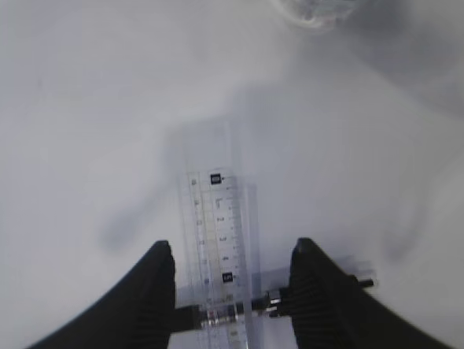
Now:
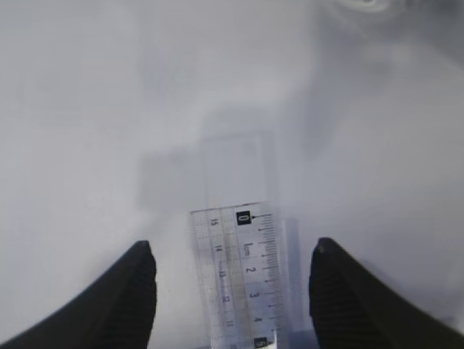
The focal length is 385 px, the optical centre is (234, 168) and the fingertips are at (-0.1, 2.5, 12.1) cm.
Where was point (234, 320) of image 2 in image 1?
[208, 259]
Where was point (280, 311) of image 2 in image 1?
[242, 251]
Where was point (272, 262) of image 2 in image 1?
[236, 213]
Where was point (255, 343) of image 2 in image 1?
[223, 277]
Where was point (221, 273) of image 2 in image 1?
[198, 222]
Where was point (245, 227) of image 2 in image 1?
[216, 186]
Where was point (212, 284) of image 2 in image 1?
[192, 230]
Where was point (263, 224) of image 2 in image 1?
[230, 184]
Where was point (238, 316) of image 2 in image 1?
[211, 255]
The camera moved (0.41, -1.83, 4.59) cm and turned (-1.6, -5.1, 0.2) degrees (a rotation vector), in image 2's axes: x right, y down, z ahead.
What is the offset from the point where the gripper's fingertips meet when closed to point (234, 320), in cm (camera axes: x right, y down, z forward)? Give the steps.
Same point in image 1: (208, 259)
Lens distortion: small
With the camera's turn undone = (208, 259) rotated by (1.6, 5.1, -0.2) degrees = (243, 248)
Parallax in y = 248 − 320 = -72 px
Pixels from centre = 248 − 168 = 80 px
Depth = (focal length × move down − pixels from centre × move ahead) / parallax = (385 × (-1.83) − 80 × 4.59) / (-72) = (-704.55 − 367.2) / (-72) = -1071.75 / (-72) = 14.9 cm
Right of the camera = (x − centre x) × depth / focal length = (234 − 234) × 14.9 / 385 = 0.0 cm
Down from the camera = (y − centre y) × depth / focal length = (320 − 168) × 14.9 / 385 = 5.9 cm
Offset = (right, down, depth) − fingertips = (0.0, 5.9, 14.9) − (-0.1, 2.5, 12.1) = (0.1, 3.4, 2.8) cm
Between the fingers? no
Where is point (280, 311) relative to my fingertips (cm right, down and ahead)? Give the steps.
Same point in image 1: (242, 251)
Lens distortion: small
With the camera's turn undone = (242, 251) rotated by (1.6, 5.1, -0.2) degrees = (277, 240)
Parallax in y = 240 − 311 = -71 px
Pixels from centre = 240 − 168 = 72 px
Depth = (focal length × move down − pixels from centre × move ahead) / parallax = (385 × (-1.83) − 72 × 4.59) / (-71) = (-704.55 − 330.48) / (-71) = -1035.03 / (-71) = 14.6 cm
Right of the camera = (x − centre x) × depth / focal length = (280 − 234) × 14.6 / 385 = 1.7 cm
Down from the camera = (y − centre y) × depth / focal length = (311 − 168) × 14.6 / 385 = 5.4 cm
Offset = (right, down, depth) − fingertips = (1.7, 5.4, 14.6) − (-0.1, 2.5, 12.1) = (1.8, 2.9, 2.5) cm
Between the fingers? no
